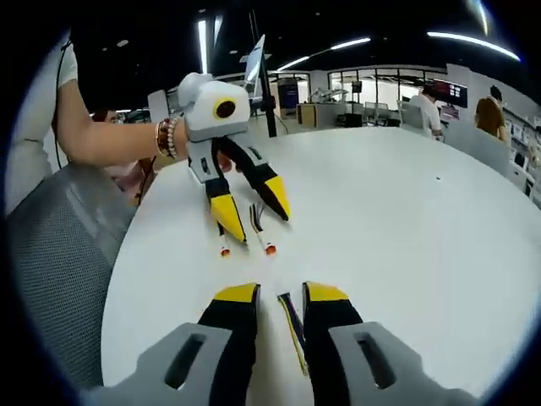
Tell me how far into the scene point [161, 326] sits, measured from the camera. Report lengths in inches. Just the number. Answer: 4
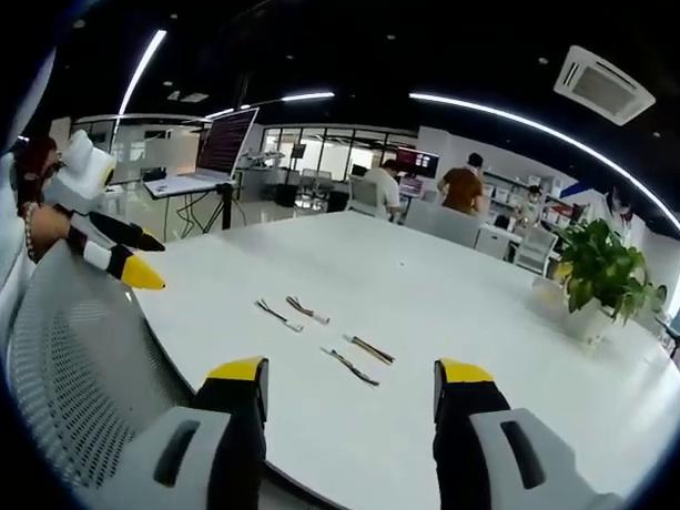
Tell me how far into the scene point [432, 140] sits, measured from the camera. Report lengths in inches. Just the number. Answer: 201
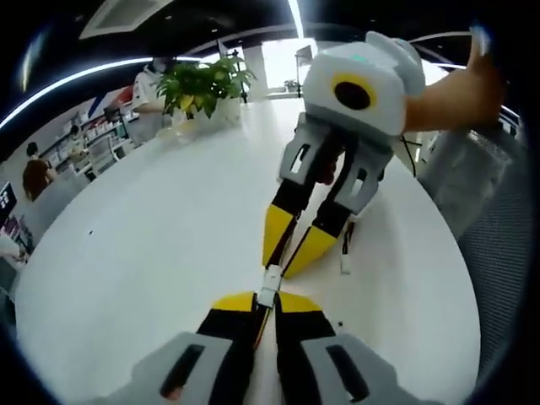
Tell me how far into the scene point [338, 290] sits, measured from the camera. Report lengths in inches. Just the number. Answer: 5
